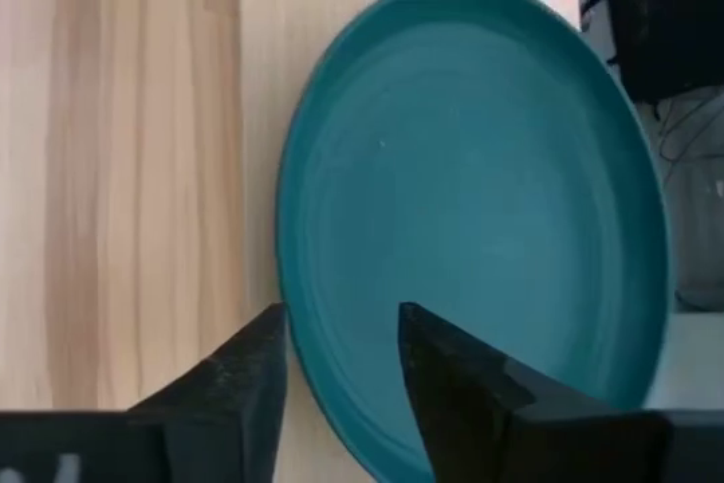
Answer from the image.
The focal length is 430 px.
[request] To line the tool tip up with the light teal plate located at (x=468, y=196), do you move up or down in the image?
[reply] up
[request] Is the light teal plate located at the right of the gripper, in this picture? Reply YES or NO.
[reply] YES
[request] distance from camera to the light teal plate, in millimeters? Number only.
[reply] 178
